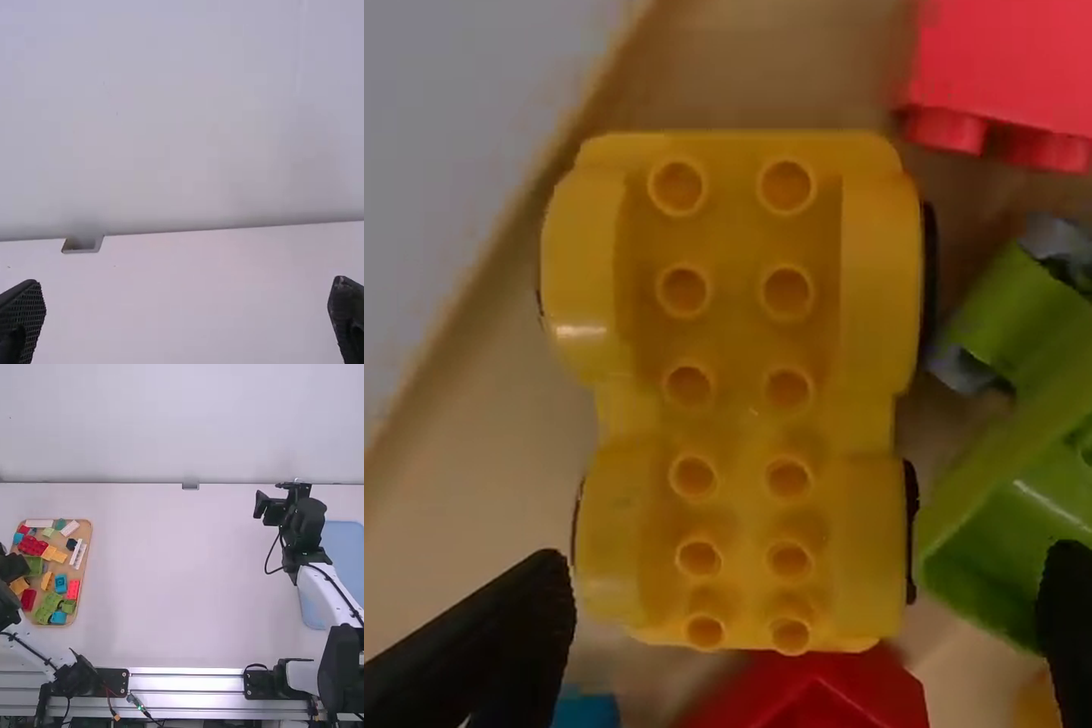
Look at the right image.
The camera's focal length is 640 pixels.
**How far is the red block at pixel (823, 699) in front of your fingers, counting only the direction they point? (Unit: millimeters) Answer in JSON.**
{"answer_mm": 15}

